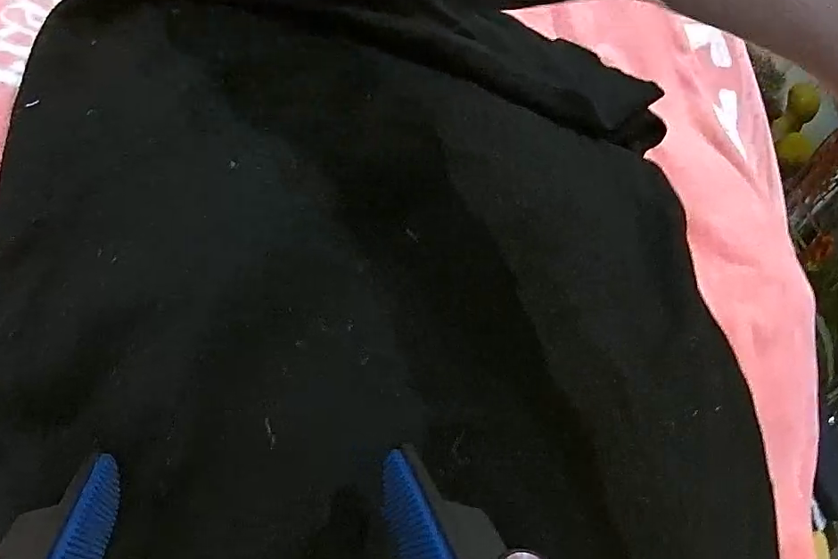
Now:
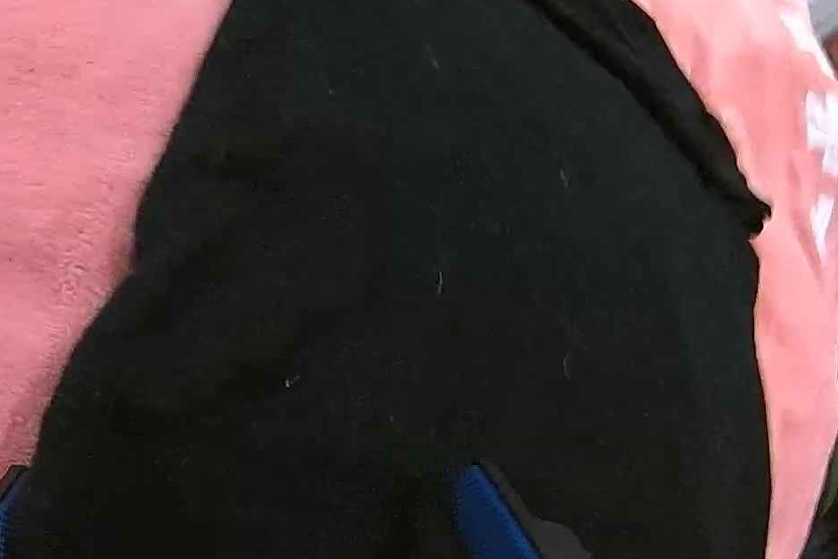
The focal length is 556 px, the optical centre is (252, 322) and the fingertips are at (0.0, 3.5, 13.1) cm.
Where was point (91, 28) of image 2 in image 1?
out of view
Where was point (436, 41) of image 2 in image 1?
[240, 135]
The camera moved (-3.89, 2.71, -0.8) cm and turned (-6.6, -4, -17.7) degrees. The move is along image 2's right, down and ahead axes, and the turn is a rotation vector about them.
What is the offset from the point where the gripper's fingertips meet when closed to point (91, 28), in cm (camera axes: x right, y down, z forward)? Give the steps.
Same point in image 1: out of view, so can't triangulate
Depth by eye ≈ 14.1 cm
Right of the camera ≈ -4.7 cm
Down from the camera ≈ -8.6 cm
Offset = (right, down, depth) - fingertips = (-4.7, -8.6, 14.1) - (0.0, 3.5, 13.1) = (-4.7, -12.1, 1.0) cm
If I closed now, would that point be between the fingertips? no
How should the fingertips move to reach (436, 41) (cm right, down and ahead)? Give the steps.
Same point in image 1: (240, 135)
Lens distortion: too large to triangulate
Depth by eye ≈ 17.3 cm
Right of the camera ≈ 6.6 cm
Down from the camera ≈ -10.1 cm
Offset = (right, down, depth) - fingertips = (6.6, -10.1, 17.3) - (0.0, 3.5, 13.1) = (6.6, -13.6, 4.2) cm
If I closed now, would that point be between the fingertips? no
